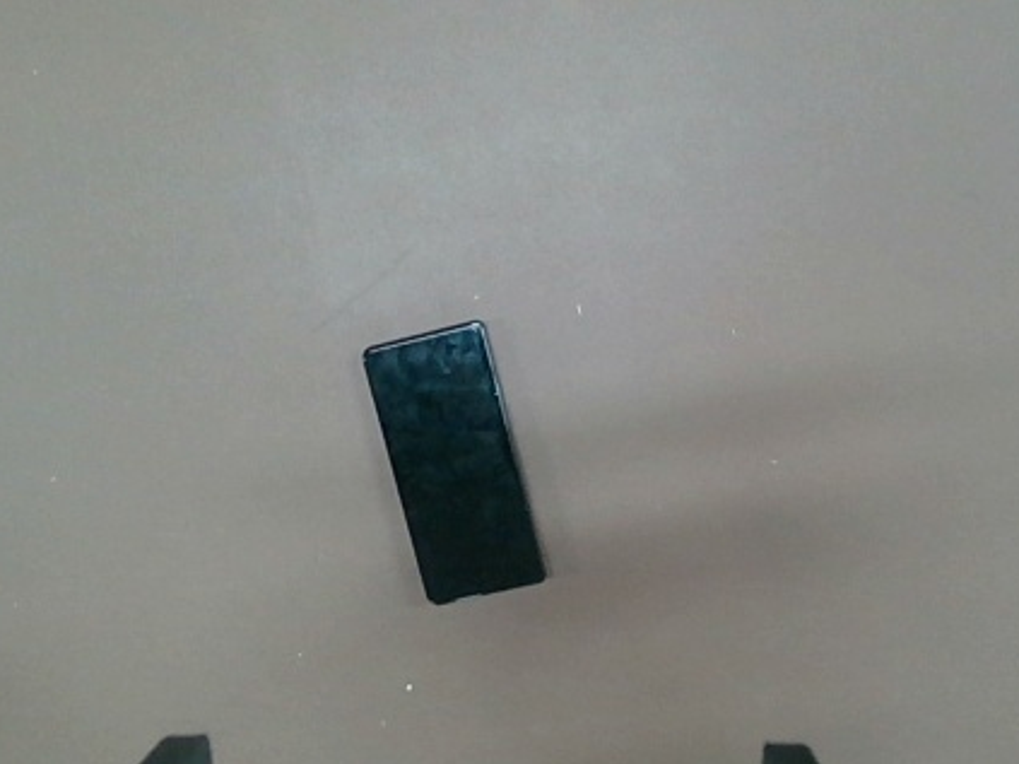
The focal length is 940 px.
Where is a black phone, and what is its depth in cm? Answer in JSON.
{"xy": [437, 391], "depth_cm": 53.7}
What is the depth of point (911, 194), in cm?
52.3
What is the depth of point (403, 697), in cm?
57.0
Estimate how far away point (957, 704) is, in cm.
57.0
